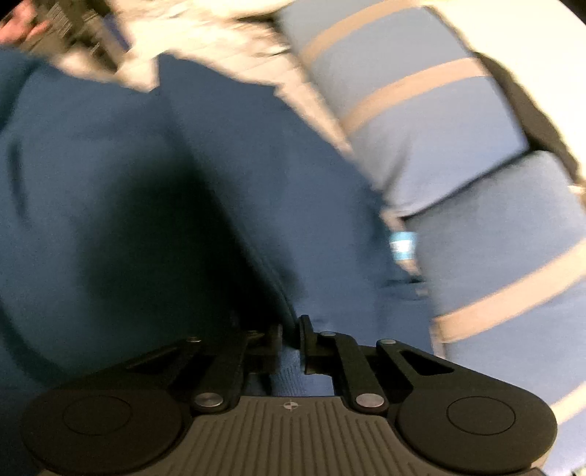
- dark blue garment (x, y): (147, 183)
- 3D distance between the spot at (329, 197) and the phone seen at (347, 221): not in frame
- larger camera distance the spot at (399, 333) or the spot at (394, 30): the spot at (394, 30)
